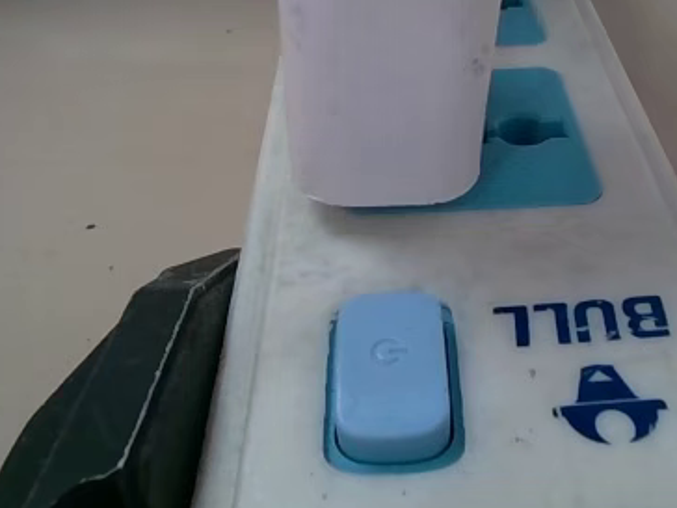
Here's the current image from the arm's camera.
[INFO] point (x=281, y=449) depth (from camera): 7 centimeters
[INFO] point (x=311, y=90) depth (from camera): 7 centimeters
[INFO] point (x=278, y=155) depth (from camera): 10 centimeters
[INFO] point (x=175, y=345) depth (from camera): 7 centimeters
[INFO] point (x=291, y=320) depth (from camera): 8 centimeters
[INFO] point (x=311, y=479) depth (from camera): 7 centimeters
